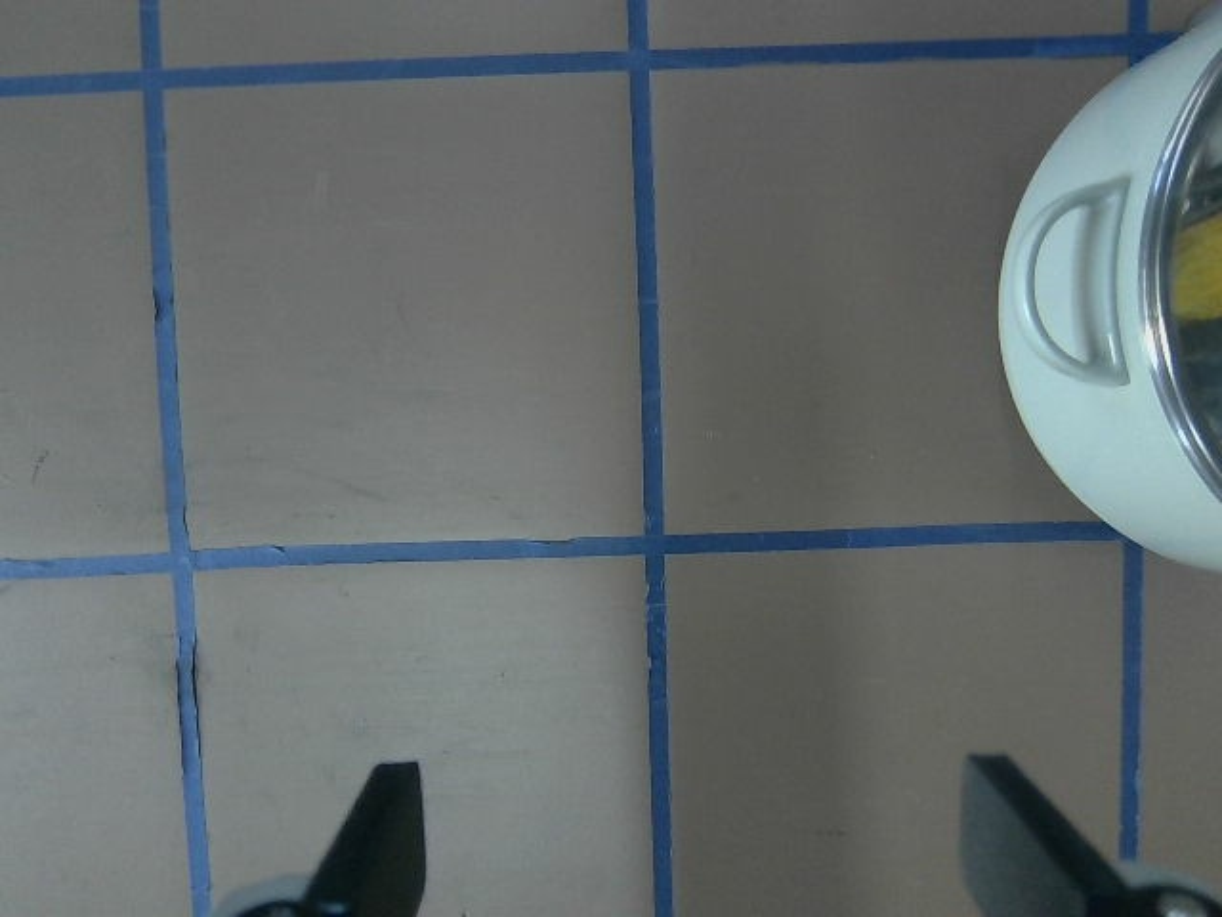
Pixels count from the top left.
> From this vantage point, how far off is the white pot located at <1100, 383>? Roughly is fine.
322 mm.
